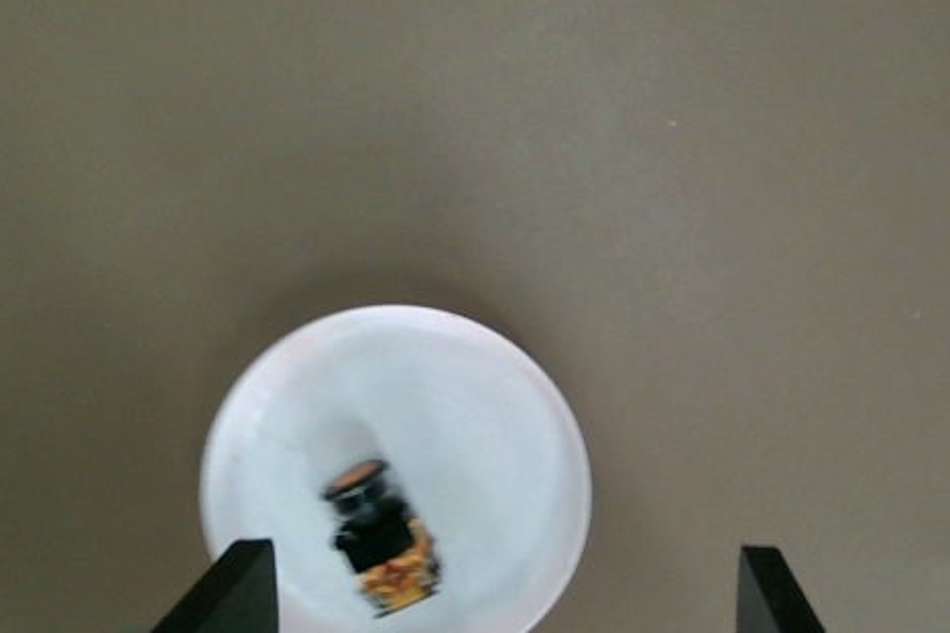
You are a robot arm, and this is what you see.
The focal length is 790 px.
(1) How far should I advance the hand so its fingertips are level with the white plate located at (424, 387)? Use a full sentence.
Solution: The axial distance from the jaws to the white plate located at (424, 387) is 9 in.
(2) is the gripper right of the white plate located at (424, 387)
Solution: yes
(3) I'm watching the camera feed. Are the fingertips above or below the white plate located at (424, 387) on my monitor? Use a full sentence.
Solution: The fingertips appear below the white plate located at (424, 387) in the photo.
